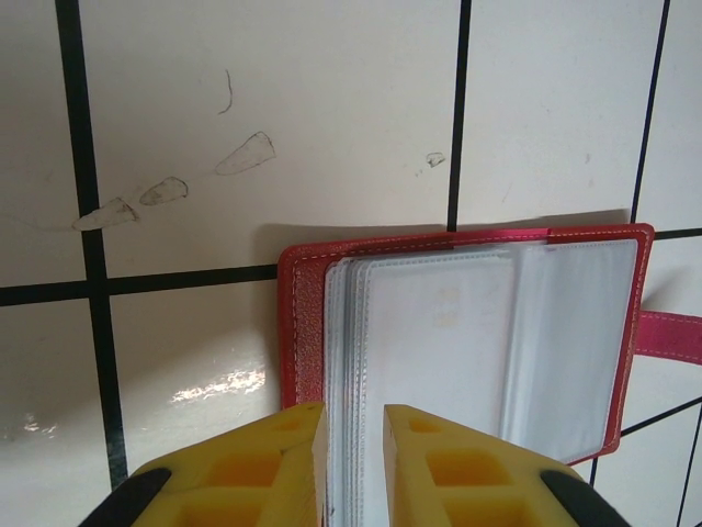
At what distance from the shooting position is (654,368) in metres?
0.218

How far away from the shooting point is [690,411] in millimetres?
248

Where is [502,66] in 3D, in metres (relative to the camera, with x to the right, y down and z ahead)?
(0.048, -0.063, 0.136)

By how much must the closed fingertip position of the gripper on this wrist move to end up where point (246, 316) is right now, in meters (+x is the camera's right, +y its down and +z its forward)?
(-0.028, -0.021, 0.019)

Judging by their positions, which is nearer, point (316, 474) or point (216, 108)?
point (316, 474)

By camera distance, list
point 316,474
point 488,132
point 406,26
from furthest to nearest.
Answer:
point 488,132 > point 406,26 > point 316,474

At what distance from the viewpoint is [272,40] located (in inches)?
4.03

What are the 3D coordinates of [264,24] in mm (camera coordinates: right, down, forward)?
(-20, -56, 101)

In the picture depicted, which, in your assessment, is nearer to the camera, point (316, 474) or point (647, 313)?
point (316, 474)

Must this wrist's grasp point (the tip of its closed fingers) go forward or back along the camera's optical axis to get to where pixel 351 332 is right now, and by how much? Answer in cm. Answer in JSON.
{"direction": "forward", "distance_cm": 2.4}

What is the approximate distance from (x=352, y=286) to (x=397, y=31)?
7.0 centimetres

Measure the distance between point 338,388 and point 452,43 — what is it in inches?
4.09

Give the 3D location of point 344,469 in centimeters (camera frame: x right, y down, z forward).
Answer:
(-0.1, 5.9, 12.6)

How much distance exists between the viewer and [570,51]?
148 mm

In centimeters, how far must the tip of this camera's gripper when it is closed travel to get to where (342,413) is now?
3.0

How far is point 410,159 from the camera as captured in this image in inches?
4.98

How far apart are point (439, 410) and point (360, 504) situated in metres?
0.038

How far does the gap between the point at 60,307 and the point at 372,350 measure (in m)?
0.076

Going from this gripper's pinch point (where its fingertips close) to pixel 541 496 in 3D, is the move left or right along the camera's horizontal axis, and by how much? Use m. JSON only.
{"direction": "right", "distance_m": 0.024}

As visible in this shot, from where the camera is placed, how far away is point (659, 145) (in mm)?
182

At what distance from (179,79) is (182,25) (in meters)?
0.011

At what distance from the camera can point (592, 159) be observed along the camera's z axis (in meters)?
0.164

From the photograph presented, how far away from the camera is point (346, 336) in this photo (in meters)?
0.118

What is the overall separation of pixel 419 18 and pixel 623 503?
0.261 metres

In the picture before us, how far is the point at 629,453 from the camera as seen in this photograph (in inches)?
8.82

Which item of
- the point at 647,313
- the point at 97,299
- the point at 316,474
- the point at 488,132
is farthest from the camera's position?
the point at 647,313
